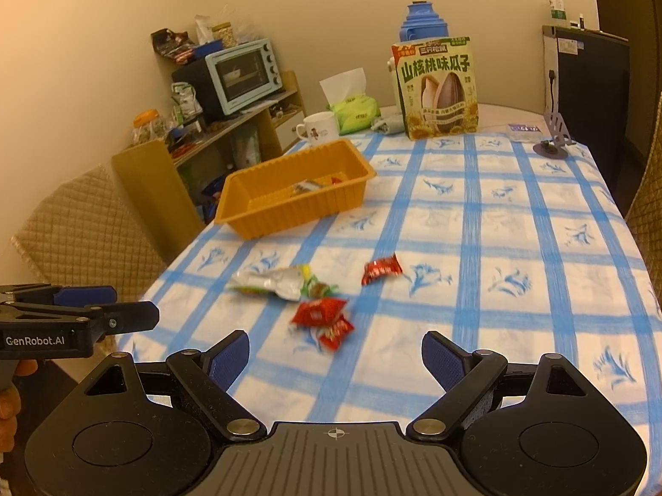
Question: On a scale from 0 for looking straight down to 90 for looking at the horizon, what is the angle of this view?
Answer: Around 53°

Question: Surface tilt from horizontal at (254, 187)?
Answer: Around 75°

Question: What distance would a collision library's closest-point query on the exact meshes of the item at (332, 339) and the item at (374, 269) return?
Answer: Around 68 millimeters

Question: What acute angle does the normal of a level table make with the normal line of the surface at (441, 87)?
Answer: Around 90°

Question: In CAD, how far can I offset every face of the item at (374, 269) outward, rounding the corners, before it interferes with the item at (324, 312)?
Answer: Around 48 millimeters

